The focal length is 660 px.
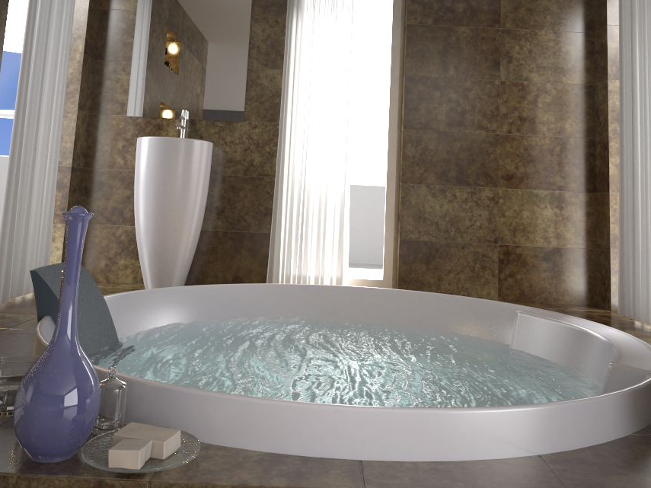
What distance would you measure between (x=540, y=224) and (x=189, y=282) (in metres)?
2.27

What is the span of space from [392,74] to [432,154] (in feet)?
2.01

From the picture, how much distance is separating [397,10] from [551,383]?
119 inches

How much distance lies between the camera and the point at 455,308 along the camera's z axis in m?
2.80

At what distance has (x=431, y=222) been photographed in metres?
4.30

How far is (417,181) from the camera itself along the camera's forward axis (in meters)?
4.29

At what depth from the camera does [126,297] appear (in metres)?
2.46

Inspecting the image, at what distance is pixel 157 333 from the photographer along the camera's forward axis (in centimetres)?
240

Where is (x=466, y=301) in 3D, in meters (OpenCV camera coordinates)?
(0.58, 0.23, 2.79)

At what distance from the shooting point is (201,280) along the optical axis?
14.2 ft

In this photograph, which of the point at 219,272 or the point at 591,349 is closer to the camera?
the point at 591,349

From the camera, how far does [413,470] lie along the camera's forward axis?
1.21m

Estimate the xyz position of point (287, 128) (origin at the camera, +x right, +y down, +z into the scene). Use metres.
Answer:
(-0.25, -0.75, 4.26)

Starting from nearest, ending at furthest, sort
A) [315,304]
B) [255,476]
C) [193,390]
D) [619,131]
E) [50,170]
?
1. [255,476]
2. [193,390]
3. [315,304]
4. [50,170]
5. [619,131]

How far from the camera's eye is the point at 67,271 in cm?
117

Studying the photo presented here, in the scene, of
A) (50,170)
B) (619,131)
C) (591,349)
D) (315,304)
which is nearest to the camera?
(591,349)

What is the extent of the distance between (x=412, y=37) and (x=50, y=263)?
2.69 m

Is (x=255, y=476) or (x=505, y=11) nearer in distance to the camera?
(x=255, y=476)

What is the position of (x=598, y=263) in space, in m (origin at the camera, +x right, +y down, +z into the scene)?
(1.74, 0.11, 4.29)

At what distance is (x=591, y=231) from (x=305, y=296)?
228cm

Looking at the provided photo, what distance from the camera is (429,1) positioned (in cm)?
421

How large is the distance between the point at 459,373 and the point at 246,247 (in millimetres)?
2442

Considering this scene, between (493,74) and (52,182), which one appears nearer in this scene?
(52,182)
